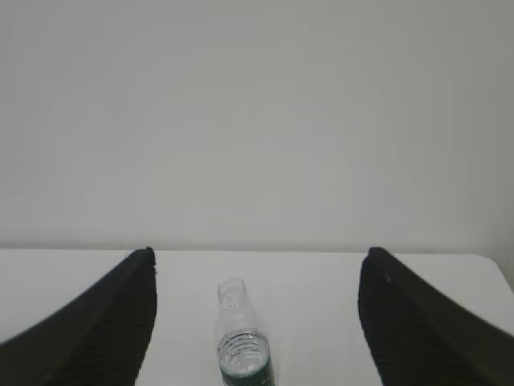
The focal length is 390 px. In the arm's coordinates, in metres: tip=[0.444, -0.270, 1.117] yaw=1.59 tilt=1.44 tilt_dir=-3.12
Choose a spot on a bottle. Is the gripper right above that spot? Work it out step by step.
Bottle: pixel (242, 342)
Where the gripper would land: below the picture
Offset right in the picture ≈ -0.019 m
Offset up in the picture ≈ 0.173 m
Picture right, in the arm's axes = (cos(yaw), sin(yaw)) = (cos(1.59), sin(1.59)) = (-0.019, 1.000)
Picture up, in the arm's axes = (-sin(yaw), cos(yaw)) = (-1.000, -0.019)
Move = offset right · picture right + offset up · picture up = -0.019 · (-0.019, 1.000) + 0.173 · (-1.000, -0.019) = (-0.173, -0.022) m
Goal = tip + move = (0.444, -0.270) + (-0.173, -0.022) = (0.271, -0.292) m
Length of the move = √((-0.173)² + (-0.022)²) = 0.174 m
Lined up (within 0.02 m)? 0.174 ≥ 0.02, so no
